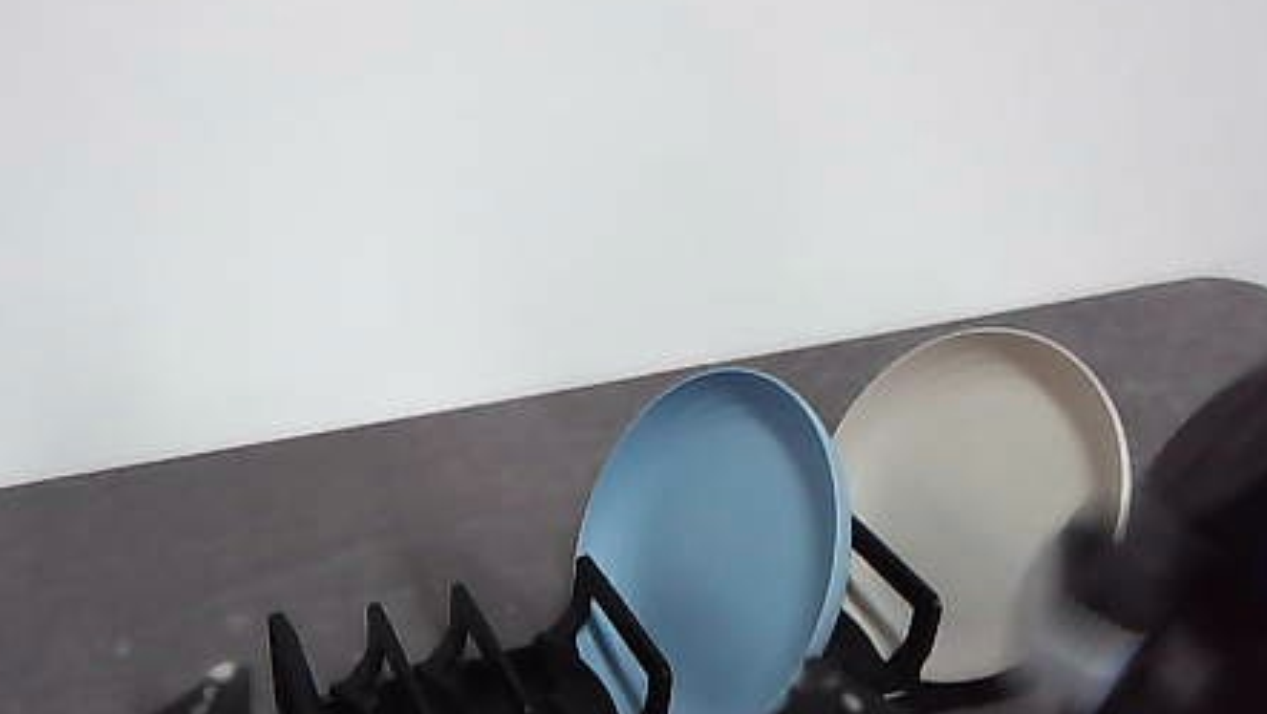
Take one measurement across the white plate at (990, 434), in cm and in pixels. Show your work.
Physical size: about 14.8 cm
Opposite edges: (883, 540), (1124, 440)
Size in pixels = sqrt((1124 - 883)^2 + (540 - 440)^2) = 261 px
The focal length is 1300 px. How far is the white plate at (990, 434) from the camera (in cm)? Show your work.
Depth = focal length * physical size / size in pixels = 1300 * 14.8 / 261 = 73.7 cm
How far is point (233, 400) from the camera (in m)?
0.92
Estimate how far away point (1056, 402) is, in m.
0.69
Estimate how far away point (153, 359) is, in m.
0.89
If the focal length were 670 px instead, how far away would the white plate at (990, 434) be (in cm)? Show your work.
Depth = focal length * physical size / size in pixels = 670 * 14.8 / 261 = 38.0 cm
